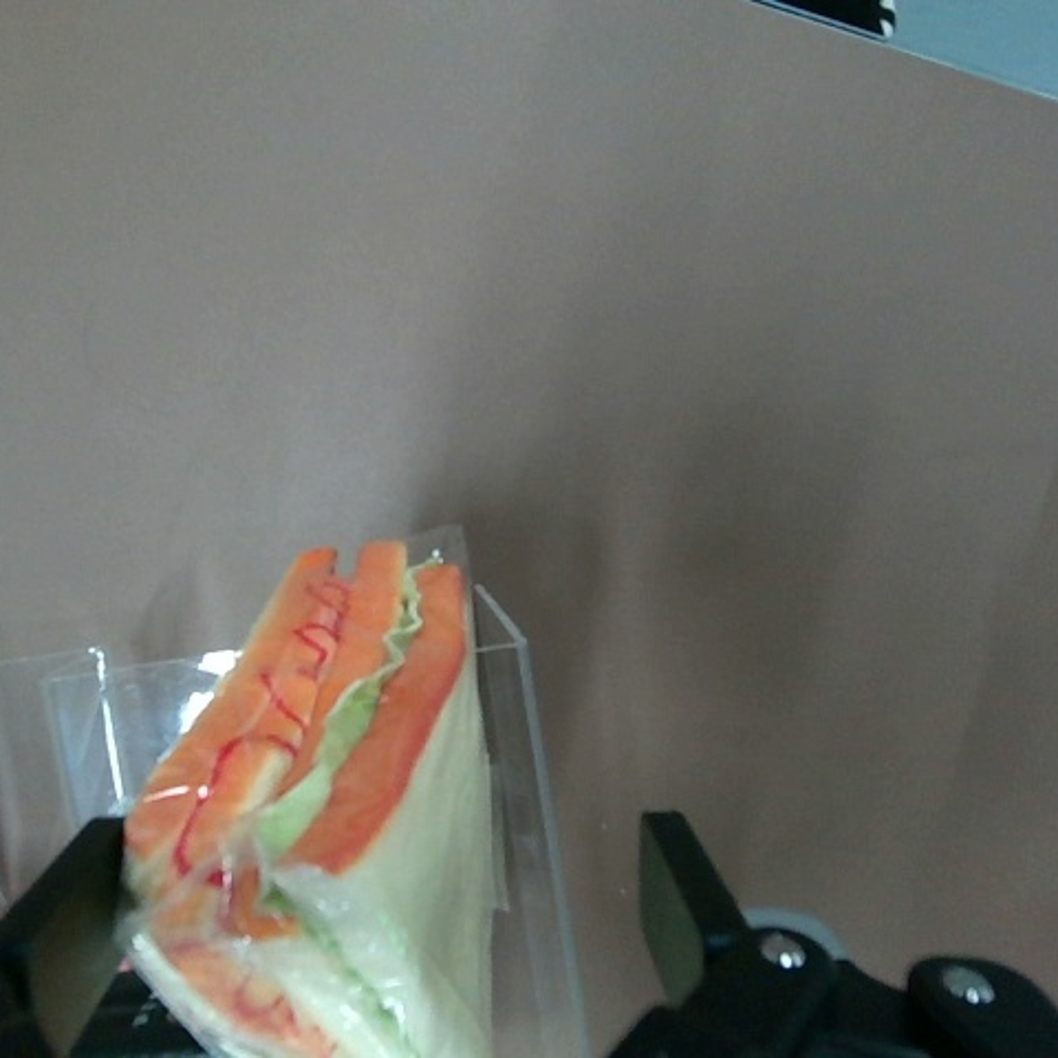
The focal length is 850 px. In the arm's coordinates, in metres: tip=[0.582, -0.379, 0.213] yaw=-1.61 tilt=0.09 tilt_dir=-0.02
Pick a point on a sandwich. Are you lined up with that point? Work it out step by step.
Sandwich: at (322, 818)
Going straight down, the gripper lands at: (399, 821)
Error right in the image: about -0.010 m
Error up in the image: about 0.009 m
Image right, in the arm's axes = (cos(yaw), sin(yaw)) = (cos(-1.61), sin(-1.61)) = (-0.039, -0.999)
Image up, in the arm's axes = (-sin(yaw), cos(yaw)) = (0.999, -0.039)
Move = error right * image right + error up * image up = -0.010 * (-0.039, -0.999) + 0.009 * (0.999, -0.039) = (0.009, 0.010) m
Goal = tip + move = (0.582, -0.379) + (0.009, 0.010) = (0.591, -0.369) m
Length of the move = sqrt(0.009^2 + 0.010^2) = 0.013 m
Lined up (within 0.02 m)? 0.013 < 0.02, so yes
